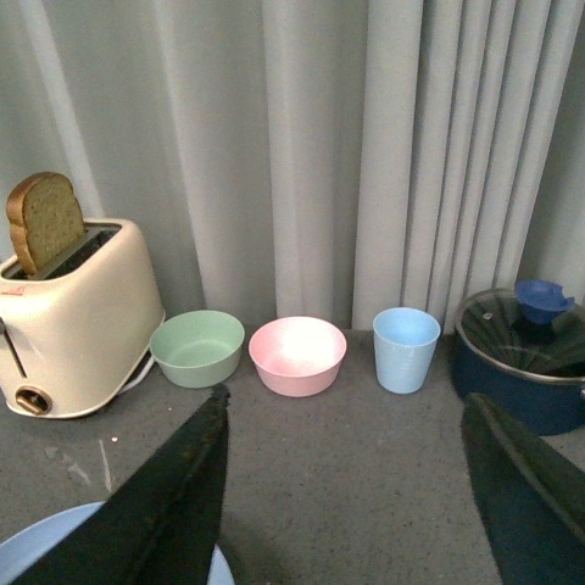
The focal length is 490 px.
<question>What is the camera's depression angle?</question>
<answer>31°.</answer>
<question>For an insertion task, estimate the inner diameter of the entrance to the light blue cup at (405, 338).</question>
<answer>2.8 inches.</answer>
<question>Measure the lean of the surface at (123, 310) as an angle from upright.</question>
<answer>4°.</answer>
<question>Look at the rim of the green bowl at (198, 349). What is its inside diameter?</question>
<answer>4.4 inches.</answer>
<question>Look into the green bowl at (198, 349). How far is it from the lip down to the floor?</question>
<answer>1.5 inches.</answer>
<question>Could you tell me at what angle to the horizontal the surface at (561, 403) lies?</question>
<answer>87°.</answer>
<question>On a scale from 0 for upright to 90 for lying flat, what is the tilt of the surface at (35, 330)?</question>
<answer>5°.</answer>
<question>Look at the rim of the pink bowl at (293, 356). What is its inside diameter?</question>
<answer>4.3 inches.</answer>
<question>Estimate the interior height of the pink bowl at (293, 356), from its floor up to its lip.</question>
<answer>1.5 inches.</answer>
